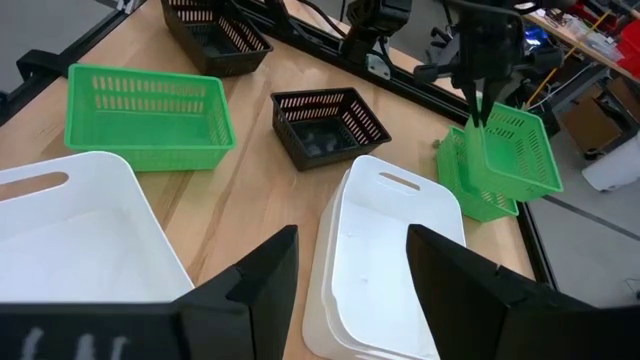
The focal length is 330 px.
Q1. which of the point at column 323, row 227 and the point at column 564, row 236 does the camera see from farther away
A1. the point at column 564, row 236

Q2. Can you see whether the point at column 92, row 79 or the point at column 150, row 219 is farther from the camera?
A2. the point at column 92, row 79

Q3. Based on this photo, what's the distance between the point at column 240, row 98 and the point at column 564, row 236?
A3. 243.4 cm

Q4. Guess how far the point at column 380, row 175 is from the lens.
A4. 37.1 cm

